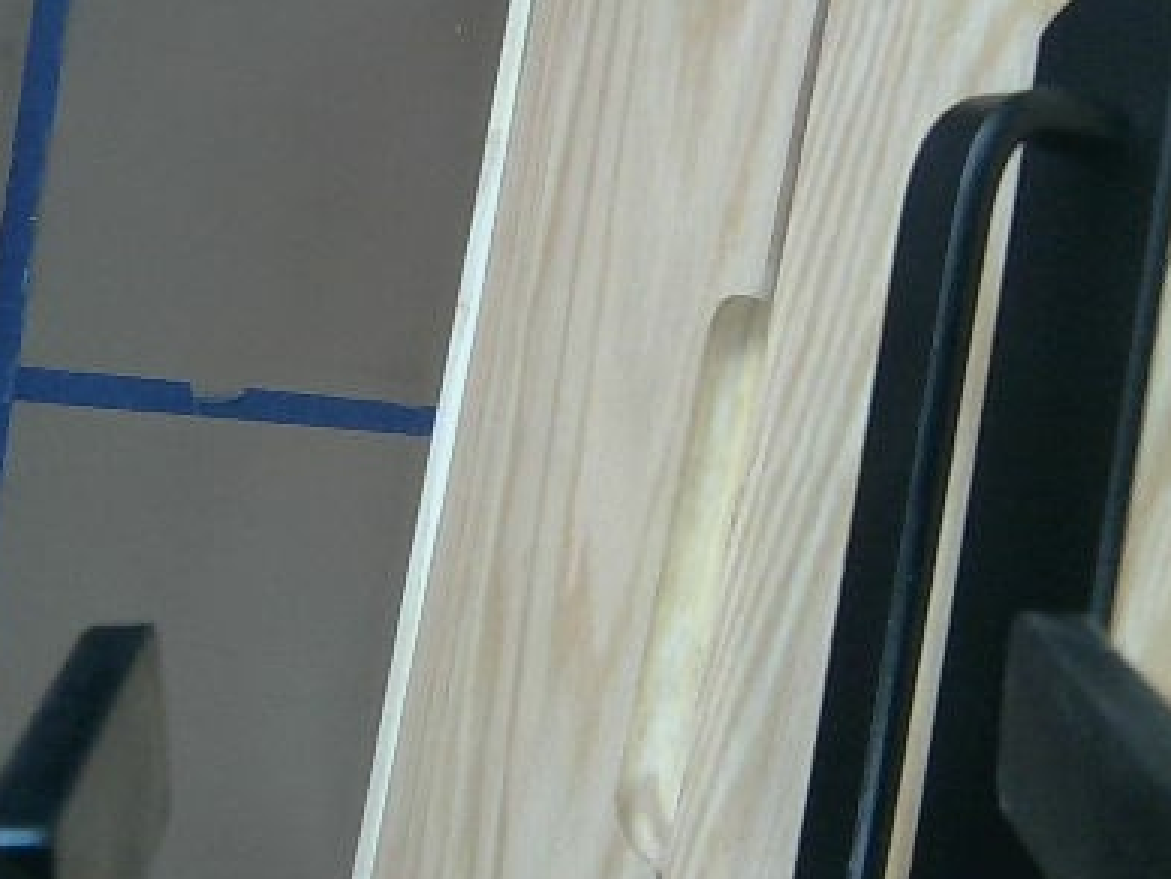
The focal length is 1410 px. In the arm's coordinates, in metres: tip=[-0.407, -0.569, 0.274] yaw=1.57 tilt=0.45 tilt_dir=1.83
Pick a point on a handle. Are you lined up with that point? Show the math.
Handle: at (1100, 121)
Going straight down, the gripper lands at: (146, 381)
Offset right in the picture ≈ 0.097 m
Offset up in the picture ≈ 0.063 m
Picture right, in the arm's axes = (cos(yaw), sin(yaw)) = (cos(1.57), sin(1.57)) = (0.001, 1.000)
Picture up, in the arm's axes = (-sin(yaw), cos(yaw)) = (-1.000, 0.001)
Move = offset right * picture right + offset up * picture up = 0.097 * (0.001, 1.000) + 0.063 * (-1.000, 0.001) = (-0.063, 0.097) m
Goal = tip + move = (-0.407, -0.569) + (-0.063, 0.097) = (-0.470, -0.472) m
Distance to move = sqrt((-0.063)^2 + 0.097^2) = 0.116 m
Lined up (within 0.02 m)? 0.116 >= 0.02, so no
